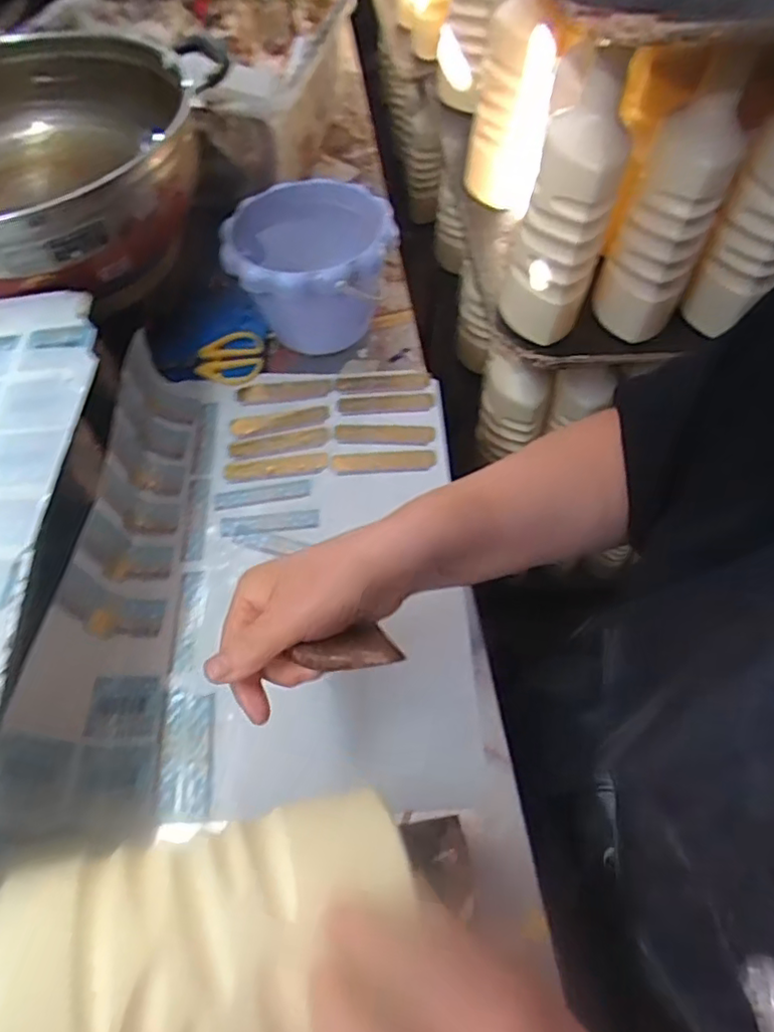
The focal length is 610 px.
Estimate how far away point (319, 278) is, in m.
0.548
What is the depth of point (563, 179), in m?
0.494
